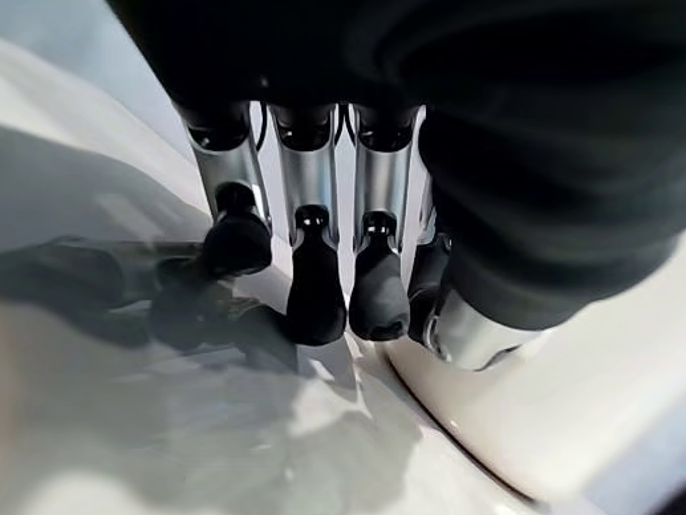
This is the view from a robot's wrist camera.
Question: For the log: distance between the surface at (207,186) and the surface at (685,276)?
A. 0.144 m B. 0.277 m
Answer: A

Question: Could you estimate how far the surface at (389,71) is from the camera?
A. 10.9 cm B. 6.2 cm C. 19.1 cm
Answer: B

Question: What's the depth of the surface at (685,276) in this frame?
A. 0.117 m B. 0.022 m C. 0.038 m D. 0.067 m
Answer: A

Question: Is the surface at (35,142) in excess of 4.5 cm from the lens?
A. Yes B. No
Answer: A

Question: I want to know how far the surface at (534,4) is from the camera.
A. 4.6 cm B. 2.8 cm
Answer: A

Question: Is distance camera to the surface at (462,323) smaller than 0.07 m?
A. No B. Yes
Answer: A

